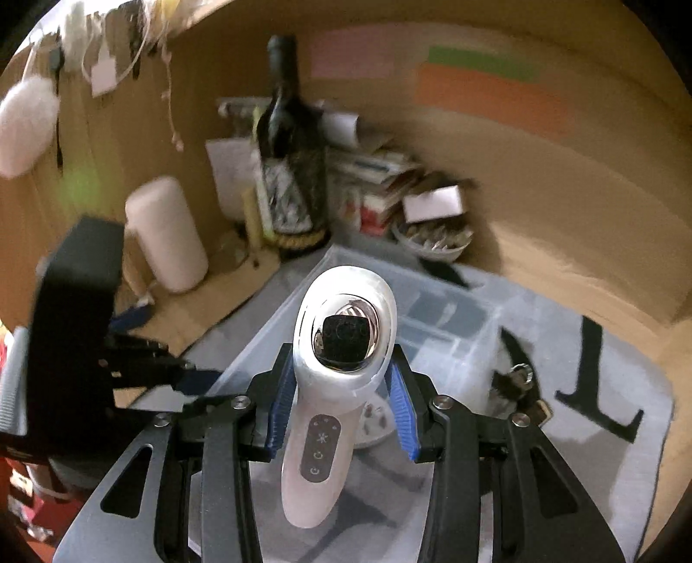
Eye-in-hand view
Looking at this photo, what's the depth of the bin seen at (450,312)? No need to be exact.
0.22 meters

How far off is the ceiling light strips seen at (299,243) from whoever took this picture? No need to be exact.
No ceiling light strips in view

Depth reading at the coloured paper strips seen at (489,91)? No need to be exact.
0.22 meters

